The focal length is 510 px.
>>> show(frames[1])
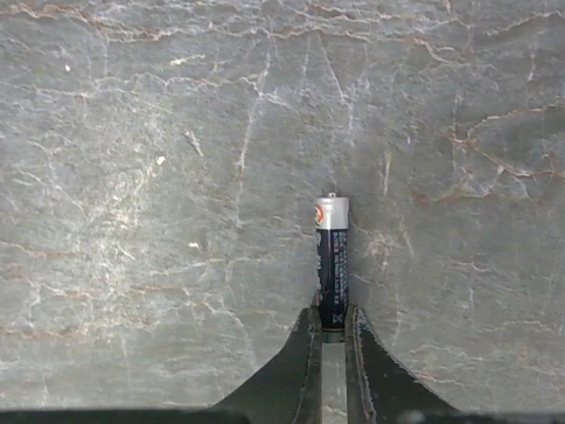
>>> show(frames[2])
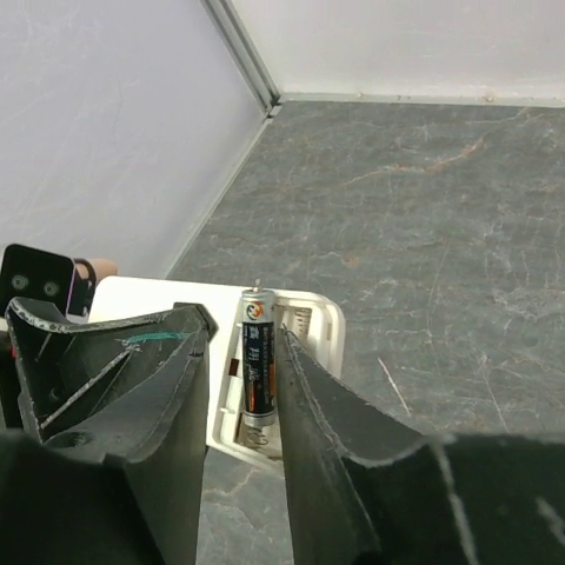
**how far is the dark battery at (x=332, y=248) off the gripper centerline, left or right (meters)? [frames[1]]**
left by 0.001 m

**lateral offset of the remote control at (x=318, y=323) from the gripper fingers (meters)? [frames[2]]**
right by 0.022 m

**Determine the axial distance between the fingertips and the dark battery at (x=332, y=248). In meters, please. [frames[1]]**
0.016 m

